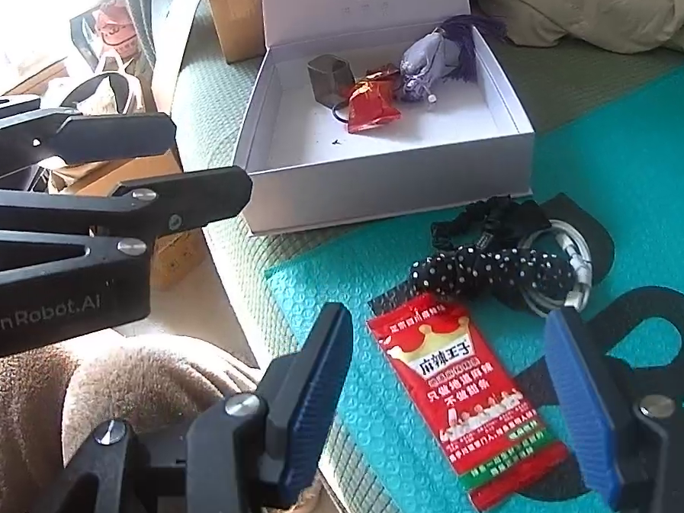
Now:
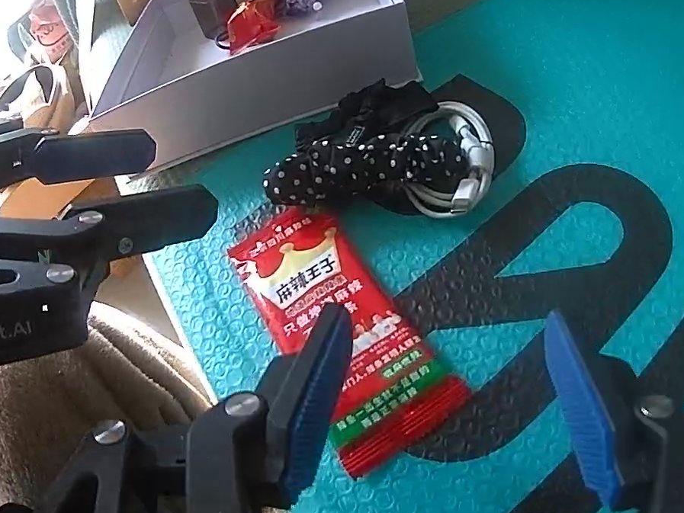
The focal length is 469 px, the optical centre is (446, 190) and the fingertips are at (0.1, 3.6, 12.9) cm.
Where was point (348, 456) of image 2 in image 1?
[477, 495]
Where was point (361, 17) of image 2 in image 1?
[496, 139]
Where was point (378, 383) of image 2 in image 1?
[505, 443]
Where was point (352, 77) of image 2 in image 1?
[476, 182]
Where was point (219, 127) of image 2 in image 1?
[347, 206]
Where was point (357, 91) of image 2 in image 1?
[484, 201]
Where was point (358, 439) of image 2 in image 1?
[486, 483]
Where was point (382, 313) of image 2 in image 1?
[508, 390]
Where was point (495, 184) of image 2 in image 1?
[591, 297]
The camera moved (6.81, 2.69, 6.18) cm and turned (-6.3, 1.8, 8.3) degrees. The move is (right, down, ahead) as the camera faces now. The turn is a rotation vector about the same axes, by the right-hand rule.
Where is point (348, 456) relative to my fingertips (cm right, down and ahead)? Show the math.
Same point in image 1: (477, 495)
Lens distortion: too large to triangulate
Depth ≈ 15.9 cm
Right of the camera ≈ -3.8 cm
Down from the camera ≈ 10.4 cm
From the fingertips = (right, down, depth) - fingertips = (-3.8, 10.4, 15.9) - (0.1, 3.6, 12.9) = (-3.9, 6.8, 3.0) cm
Would the fingertips close on that exact spot? no
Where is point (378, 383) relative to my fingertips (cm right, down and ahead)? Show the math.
Same point in image 1: (505, 443)
Lens distortion: too large to triangulate
Depth ≈ 17.4 cm
Right of the camera ≈ -2.7 cm
Down from the camera ≈ 7.7 cm
From the fingertips = (right, down, depth) - fingertips = (-2.7, 7.7, 17.4) - (0.1, 3.6, 12.9) = (-2.8, 4.1, 4.5) cm
Would the fingertips close on that exact spot? no
